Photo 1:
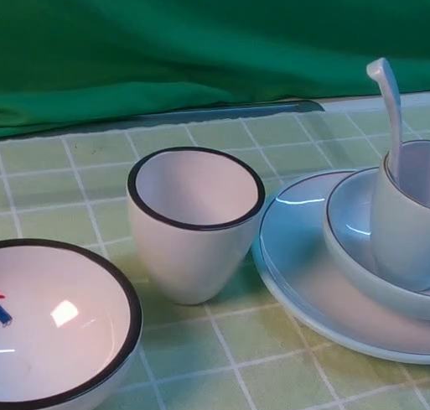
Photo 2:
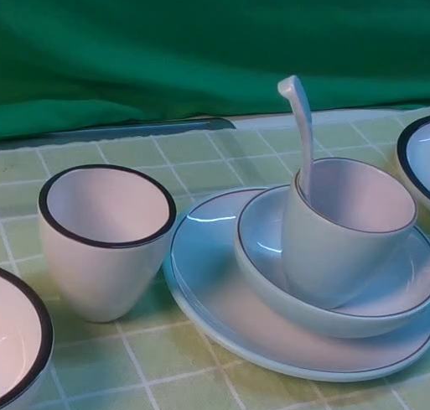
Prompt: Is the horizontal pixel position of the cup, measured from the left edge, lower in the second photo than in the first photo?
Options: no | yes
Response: yes

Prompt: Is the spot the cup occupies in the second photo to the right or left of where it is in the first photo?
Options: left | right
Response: left

